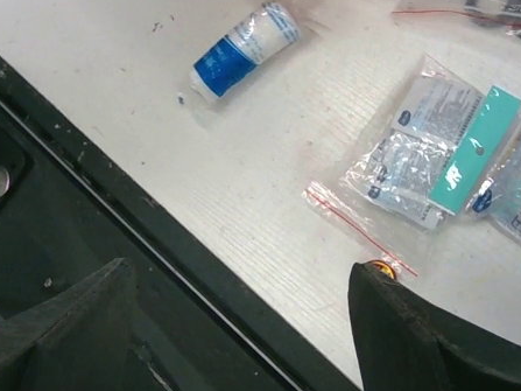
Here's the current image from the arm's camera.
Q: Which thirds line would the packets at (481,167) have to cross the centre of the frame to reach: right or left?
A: left
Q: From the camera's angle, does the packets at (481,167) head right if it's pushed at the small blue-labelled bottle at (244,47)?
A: no
